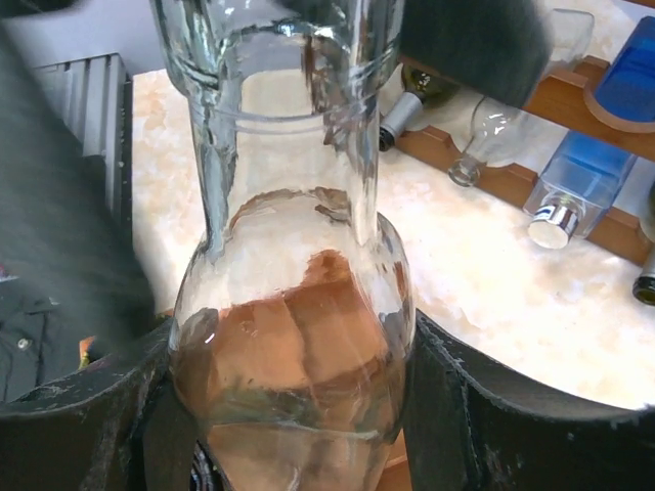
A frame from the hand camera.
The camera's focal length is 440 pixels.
(1) What's the depth of the spot at 430,171 in this frame, in centimetres?
Solution: 50.1 cm
(2) How far apart are the spot at 172,174 and the spot at 453,247 in real space, point to point, in centimetres?
Solution: 32.8 cm
(3) How far are the spot at 6,330 and the spot at 260,332 from each other, in centimetres?
Solution: 44.1 cm
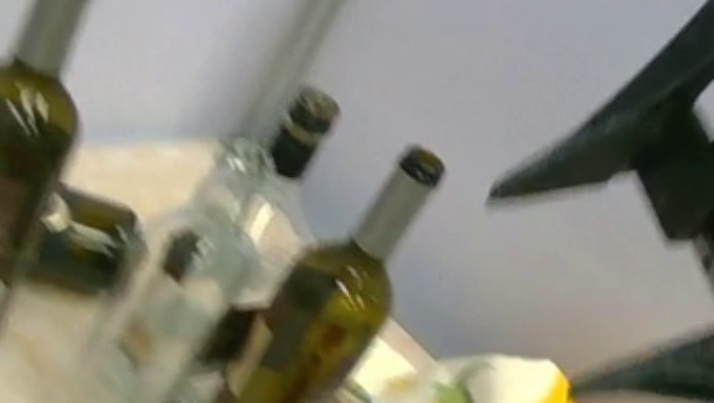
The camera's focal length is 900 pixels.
(4) What's the depth of the spot at 619,234 in this frame, in centimetres?
Solution: 87.6 cm
(5) How far apart are the spot at 543,105 and the spot at 385,117 in real space, point to point, in centimetres?
Solution: 19.1 cm
(6) How far are the spot at 619,234 and the spot at 368,182 from each other, in centimetres?
Solution: 30.1 cm
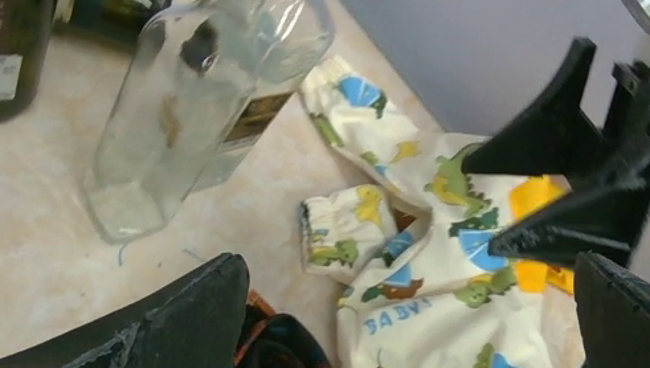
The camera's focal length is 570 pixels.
(7) What's the depth of the spot at 375,355 in this frame, in centimetres?
Solution: 46.4 cm
(8) How far apart are the spot at 175,270 and the spot at 375,355 in real space, point to point, in centimetres?
Solution: 17.0 cm
(9) How far are the spot at 123,276 and the spot at 20,172 from each other, in centimetres?
Solution: 10.3 cm
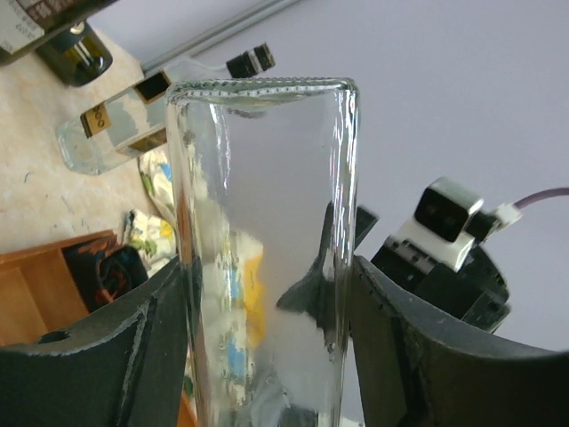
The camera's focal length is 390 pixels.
(10) What's the depth of the spot at 196,92 in this frame, in centimetres?
Solution: 9.9 cm
(11) How far apart are the spot at 196,92 and the spot at 30,310 in real space, point to point, in centimetres?
Solution: 32.6 cm
(12) How far are the spot at 516,120 and the spot at 418,36 from each other, in centimetres?
Solution: 26.0 cm
